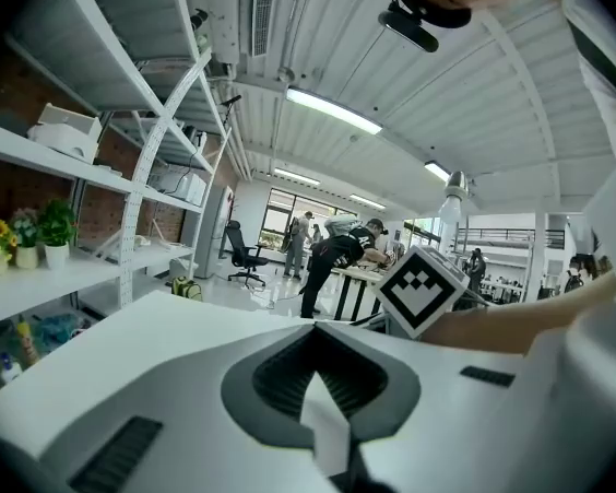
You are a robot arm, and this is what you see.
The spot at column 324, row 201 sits 14.3 ft from the camera.
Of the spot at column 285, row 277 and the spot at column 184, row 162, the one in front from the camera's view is the spot at column 184, row 162.
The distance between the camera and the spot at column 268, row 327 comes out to 1.0 ft.
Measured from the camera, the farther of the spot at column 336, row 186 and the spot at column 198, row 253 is the spot at column 336, row 186.
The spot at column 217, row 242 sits 8.2 ft from the camera.
